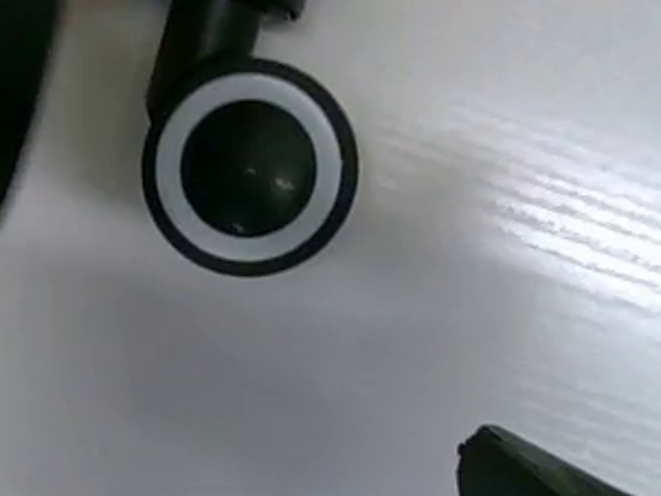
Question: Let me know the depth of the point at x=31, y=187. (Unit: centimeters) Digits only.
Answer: 26.7

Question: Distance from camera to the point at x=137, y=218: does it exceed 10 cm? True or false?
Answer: true

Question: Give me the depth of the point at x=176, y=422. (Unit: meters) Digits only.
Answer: 0.265

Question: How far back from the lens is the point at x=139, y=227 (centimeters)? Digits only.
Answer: 26.4

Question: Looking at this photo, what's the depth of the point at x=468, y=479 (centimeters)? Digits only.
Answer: 14.8

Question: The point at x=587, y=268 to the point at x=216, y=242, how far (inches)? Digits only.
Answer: 4.2

